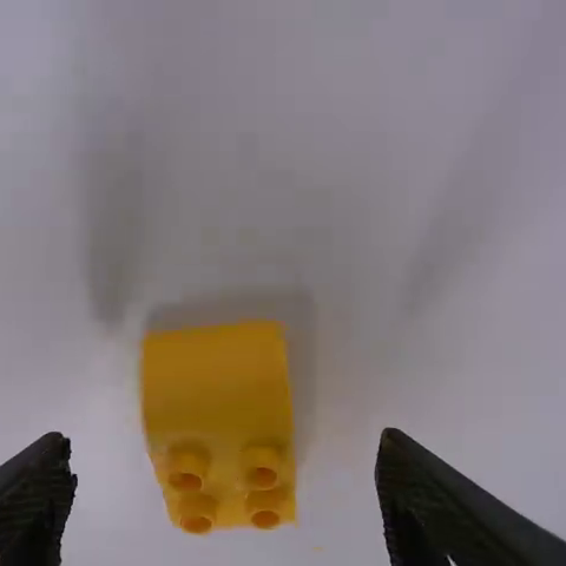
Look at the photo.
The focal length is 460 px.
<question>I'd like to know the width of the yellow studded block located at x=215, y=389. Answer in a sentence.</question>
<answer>The yellow studded block located at x=215, y=389 has a width of 3.0 cm.</answer>
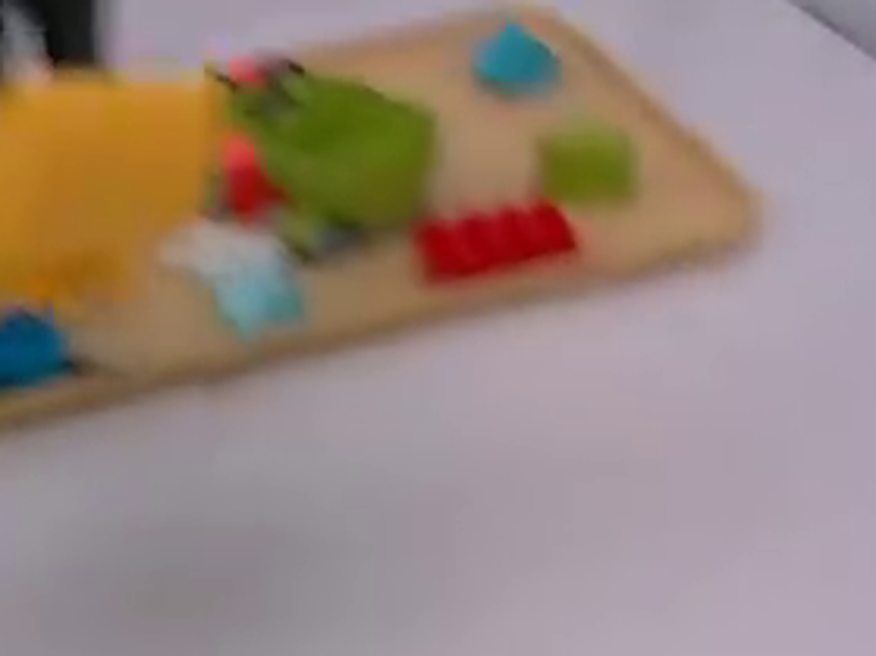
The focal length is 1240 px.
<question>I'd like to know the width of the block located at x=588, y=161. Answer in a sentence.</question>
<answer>The block located at x=588, y=161 has a width of 4.2 cm.</answer>
